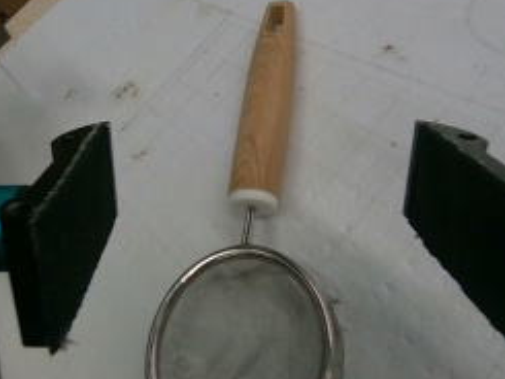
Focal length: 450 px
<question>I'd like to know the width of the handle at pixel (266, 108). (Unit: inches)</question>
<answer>0.9in</answer>
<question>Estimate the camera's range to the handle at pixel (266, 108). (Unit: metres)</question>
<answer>0.201m</answer>
